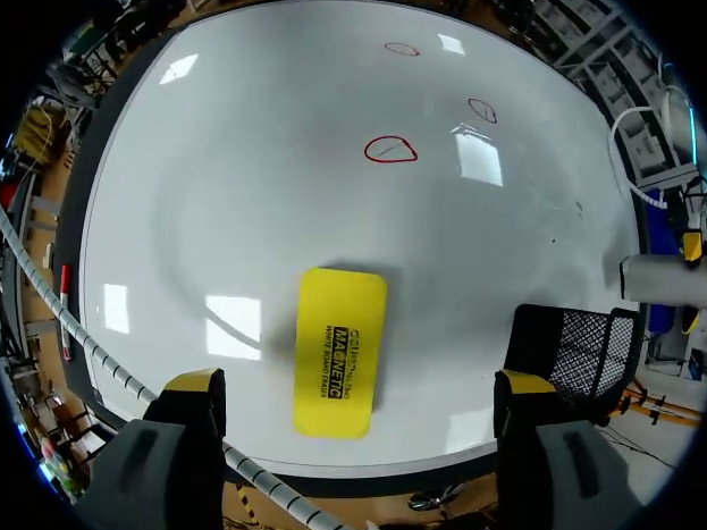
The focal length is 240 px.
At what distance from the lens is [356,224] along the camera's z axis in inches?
6.38

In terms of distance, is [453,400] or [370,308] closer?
[370,308]

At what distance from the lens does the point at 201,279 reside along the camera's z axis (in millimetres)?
151

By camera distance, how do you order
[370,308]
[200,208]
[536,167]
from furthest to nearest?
[536,167]
[200,208]
[370,308]

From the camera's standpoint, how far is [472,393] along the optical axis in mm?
159

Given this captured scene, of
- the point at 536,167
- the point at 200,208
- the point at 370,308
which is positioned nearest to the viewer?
the point at 370,308

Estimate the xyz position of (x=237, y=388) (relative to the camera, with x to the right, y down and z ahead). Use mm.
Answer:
(-88, 92, 147)

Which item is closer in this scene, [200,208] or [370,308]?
[370,308]

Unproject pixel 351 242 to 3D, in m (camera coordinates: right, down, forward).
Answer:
(-0.002, -0.015, 0.161)

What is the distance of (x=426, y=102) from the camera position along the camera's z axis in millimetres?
175

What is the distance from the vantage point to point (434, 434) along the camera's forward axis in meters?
0.155

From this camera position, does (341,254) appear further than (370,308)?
Yes

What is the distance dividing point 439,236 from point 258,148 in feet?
0.508

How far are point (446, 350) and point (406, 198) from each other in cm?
11.6

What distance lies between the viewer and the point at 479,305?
16.5cm

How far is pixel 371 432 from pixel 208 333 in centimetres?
14.6

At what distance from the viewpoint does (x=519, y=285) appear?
169 mm

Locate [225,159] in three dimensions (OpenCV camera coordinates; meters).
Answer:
(-0.103, -0.085, 0.158)

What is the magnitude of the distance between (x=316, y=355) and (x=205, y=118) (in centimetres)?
22.3

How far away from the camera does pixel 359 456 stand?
0.491ft

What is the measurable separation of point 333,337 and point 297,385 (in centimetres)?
3.8

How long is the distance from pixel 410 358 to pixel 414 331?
0.020m

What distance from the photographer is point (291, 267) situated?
15.7cm
